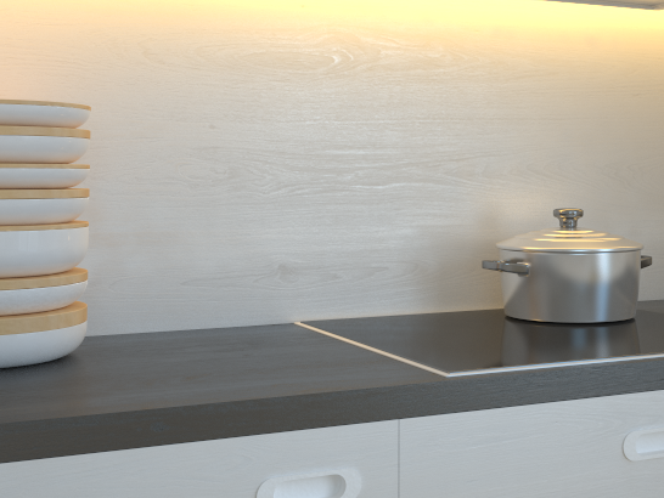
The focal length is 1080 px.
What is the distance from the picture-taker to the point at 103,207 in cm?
178

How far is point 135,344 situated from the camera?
1697 millimetres

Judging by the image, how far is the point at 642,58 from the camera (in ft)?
7.13

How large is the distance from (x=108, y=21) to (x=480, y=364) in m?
0.83

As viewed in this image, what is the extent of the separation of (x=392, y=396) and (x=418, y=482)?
114 millimetres

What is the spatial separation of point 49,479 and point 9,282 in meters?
0.35

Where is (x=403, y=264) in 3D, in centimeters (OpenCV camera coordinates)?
(13, 3, 199)

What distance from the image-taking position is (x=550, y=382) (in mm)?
1427

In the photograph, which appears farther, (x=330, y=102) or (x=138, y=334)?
(x=330, y=102)

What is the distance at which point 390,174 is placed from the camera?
1971 mm

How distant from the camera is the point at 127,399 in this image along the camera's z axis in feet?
4.22

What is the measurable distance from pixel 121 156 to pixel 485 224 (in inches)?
27.5

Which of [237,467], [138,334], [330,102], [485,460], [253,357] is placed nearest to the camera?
[237,467]

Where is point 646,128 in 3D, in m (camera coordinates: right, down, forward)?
(0.65, -0.25, 2.19)

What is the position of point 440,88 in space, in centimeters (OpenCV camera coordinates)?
(20, -30, 200)

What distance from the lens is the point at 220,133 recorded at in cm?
185

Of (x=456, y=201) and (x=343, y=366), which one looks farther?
(x=456, y=201)

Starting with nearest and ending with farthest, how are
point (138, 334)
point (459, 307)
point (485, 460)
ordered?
point (485, 460), point (138, 334), point (459, 307)

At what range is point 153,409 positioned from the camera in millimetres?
1232

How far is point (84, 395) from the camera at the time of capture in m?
1.31

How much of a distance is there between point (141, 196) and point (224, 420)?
64 cm

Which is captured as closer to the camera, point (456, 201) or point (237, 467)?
point (237, 467)

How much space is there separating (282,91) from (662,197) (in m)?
0.86
